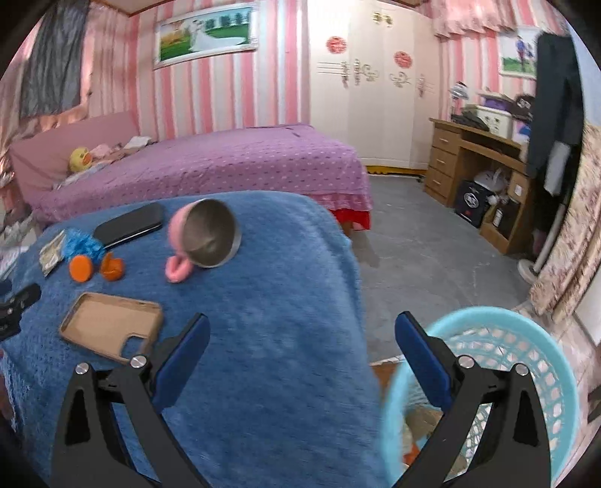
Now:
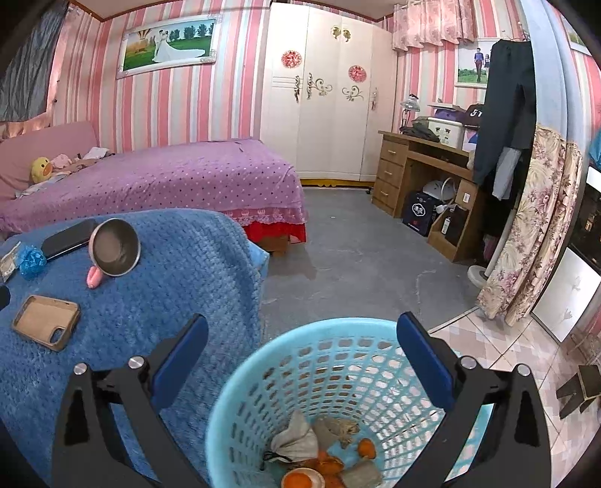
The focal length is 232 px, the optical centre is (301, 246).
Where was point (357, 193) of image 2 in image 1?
[408, 181]
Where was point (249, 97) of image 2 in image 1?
[294, 83]
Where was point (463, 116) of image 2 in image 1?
[511, 106]
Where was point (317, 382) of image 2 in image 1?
hidden
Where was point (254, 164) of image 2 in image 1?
[319, 148]
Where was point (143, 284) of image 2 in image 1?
[255, 278]
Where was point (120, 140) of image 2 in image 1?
[162, 129]
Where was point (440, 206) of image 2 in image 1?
[492, 197]
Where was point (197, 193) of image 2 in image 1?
[260, 178]
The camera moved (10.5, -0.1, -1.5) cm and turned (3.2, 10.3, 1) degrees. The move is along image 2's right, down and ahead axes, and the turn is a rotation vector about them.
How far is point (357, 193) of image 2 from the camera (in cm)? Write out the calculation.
In image 1: (408, 181)
Lens distortion: too large to triangulate
Depth ~ 246.1 cm
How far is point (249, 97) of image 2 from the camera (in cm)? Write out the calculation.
In image 1: (294, 83)
Lens distortion: too large to triangulate
Depth ~ 234.8 cm
